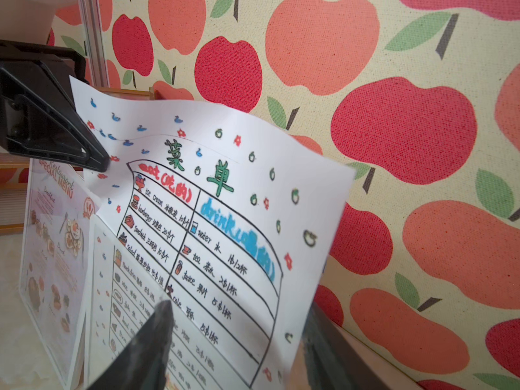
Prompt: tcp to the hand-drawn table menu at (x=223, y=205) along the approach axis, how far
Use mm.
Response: 56 millimeters.

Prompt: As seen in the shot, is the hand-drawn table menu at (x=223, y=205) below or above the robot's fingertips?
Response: Above.

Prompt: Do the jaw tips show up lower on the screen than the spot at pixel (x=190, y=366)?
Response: No.

